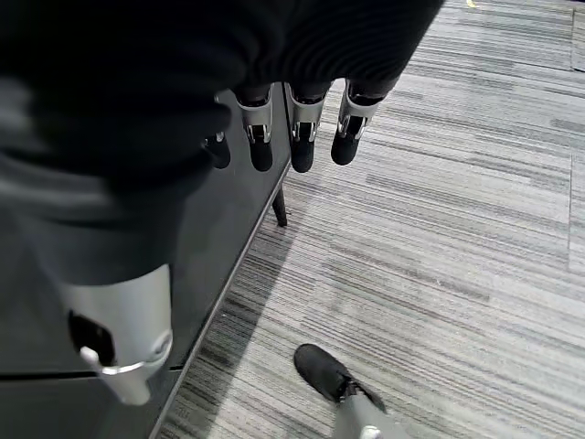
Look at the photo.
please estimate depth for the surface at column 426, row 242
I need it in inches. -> 25.2in.
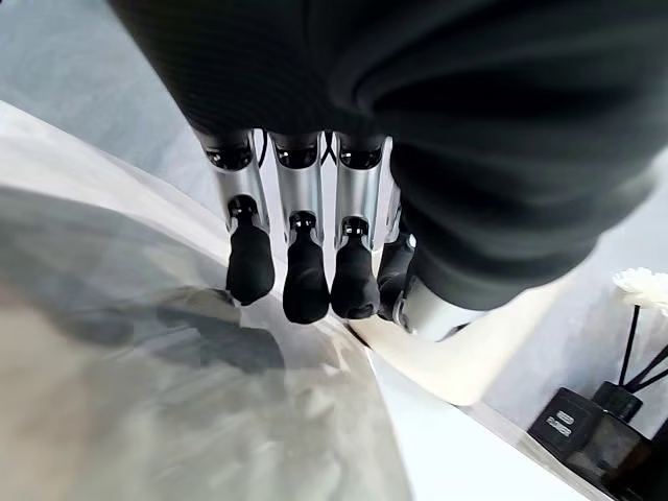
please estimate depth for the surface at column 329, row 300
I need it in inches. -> 4.6in.
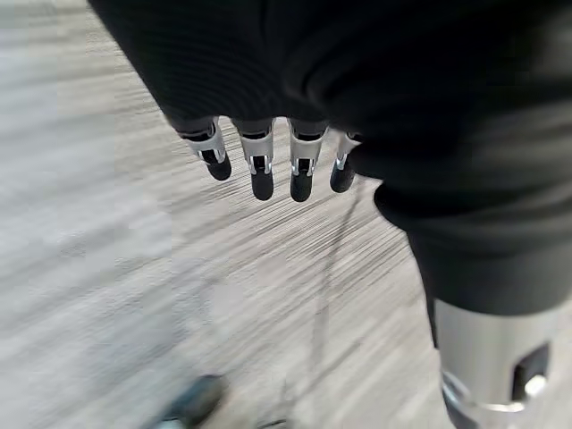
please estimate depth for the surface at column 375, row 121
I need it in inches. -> 2.5in.
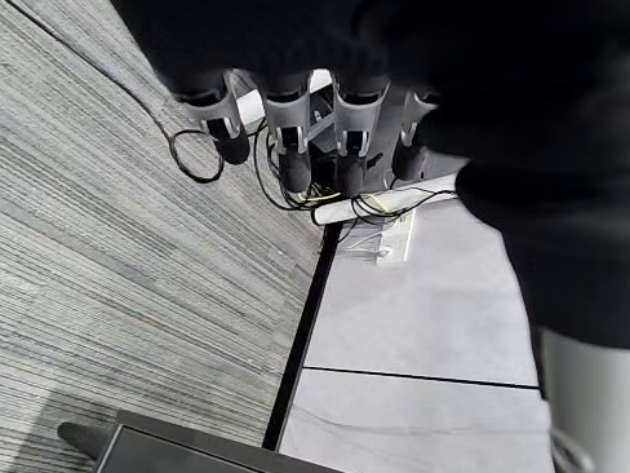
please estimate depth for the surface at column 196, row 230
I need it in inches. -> 33.6in.
